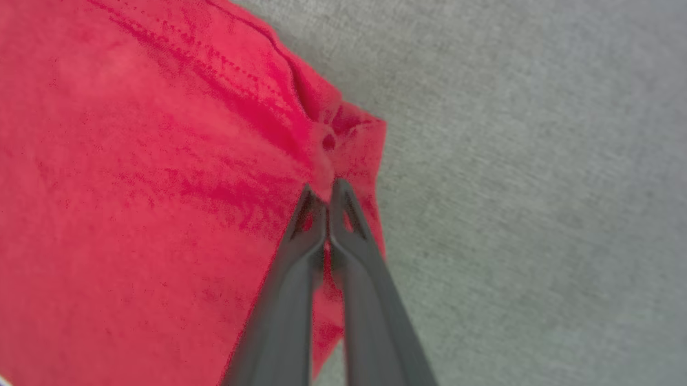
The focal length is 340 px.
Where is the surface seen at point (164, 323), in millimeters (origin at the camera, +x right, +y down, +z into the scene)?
(-64, 47, 118)

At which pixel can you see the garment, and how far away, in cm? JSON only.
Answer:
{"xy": [88, 130], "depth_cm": 10.6}

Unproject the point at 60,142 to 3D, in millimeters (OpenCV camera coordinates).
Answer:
(-96, -17, 105)

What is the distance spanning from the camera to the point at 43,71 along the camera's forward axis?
102 millimetres

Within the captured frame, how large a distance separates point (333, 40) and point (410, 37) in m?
0.028

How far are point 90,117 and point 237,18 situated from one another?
0.198 ft

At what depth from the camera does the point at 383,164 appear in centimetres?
12.2

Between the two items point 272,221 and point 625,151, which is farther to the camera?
point 625,151

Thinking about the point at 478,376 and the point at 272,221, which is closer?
the point at 272,221

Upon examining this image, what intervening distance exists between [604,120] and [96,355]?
215 mm

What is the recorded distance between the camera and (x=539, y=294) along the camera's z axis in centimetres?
14.4

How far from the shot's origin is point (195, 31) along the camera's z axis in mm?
105

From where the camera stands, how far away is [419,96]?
120 millimetres

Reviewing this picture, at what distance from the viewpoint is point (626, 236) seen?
147 mm

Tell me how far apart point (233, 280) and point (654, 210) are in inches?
6.99

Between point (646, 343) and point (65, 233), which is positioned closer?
point (65, 233)

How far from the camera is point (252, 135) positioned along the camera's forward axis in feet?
0.370

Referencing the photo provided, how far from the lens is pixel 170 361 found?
0.397ft
